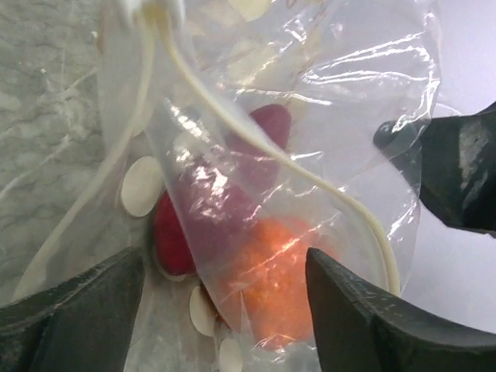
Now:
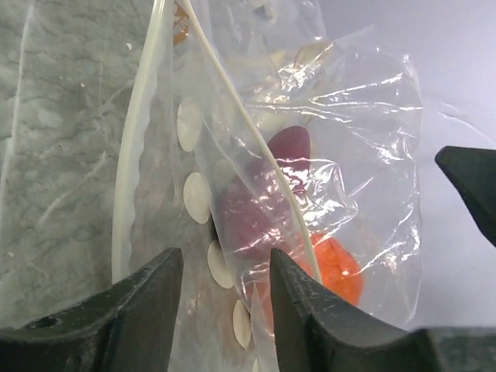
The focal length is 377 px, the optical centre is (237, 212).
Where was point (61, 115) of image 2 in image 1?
[20, 99]
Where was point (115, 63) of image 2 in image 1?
[79, 50]
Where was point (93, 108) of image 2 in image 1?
[55, 93]
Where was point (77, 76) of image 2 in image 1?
[37, 62]
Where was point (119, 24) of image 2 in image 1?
[83, 12]
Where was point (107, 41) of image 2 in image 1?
[71, 29]
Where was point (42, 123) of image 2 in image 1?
out of view
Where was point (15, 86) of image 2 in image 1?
out of view
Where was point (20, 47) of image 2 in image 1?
out of view
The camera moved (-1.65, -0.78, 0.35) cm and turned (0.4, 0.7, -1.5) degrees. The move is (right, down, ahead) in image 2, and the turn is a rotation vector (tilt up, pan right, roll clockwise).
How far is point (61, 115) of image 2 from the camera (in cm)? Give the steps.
Match in image 1: (20, 99)
Lens distortion: small
Without the rotation = (20, 99) rotated by (-0.4, -0.7, 1.5) degrees = (17, 95)
Shift in x = 17 - 61 = -44 px
Pixels from centre = 17 - 237 = -220 px
Depth = (focal length × move right - pixels from centre × move ahead) / shift = (377 × (-1.65) - (-220) × 0.35) / (-44) = (-622.05 - (-77)) / (-44) = -545.05 / (-44) = 12.4 cm
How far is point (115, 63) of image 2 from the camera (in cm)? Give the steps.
Match in image 1: (79, 50)
Lens distortion: small
Without the rotation = (79, 50) rotated by (-0.4, -0.7, 1.5) degrees = (78, 48)
Shift in x = 78 - 115 = -37 px
Pixels from centre = 78 - 237 = -159 px
Depth = (focal length × move right - pixels from centre × move ahead) / shift = (377 × (-1.65) - (-159) × 0.35) / (-37) = (-622.05 - (-55.65)) / (-37) = -566.4 / (-37) = 15.3 cm
